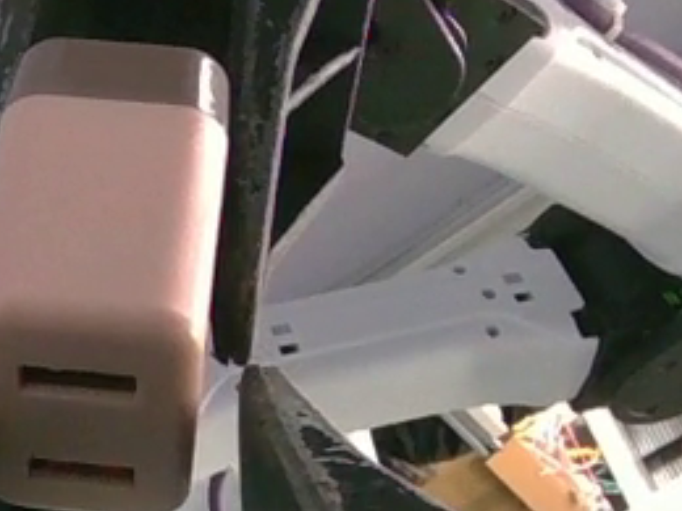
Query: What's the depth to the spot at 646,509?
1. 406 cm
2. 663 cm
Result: 1
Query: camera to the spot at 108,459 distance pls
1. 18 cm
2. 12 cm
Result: 2
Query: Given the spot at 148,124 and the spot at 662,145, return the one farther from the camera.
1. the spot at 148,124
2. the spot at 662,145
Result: 2
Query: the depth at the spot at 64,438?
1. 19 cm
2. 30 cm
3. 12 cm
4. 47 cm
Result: 3
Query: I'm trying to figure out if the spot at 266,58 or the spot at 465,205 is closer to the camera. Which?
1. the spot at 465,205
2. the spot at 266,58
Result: 2
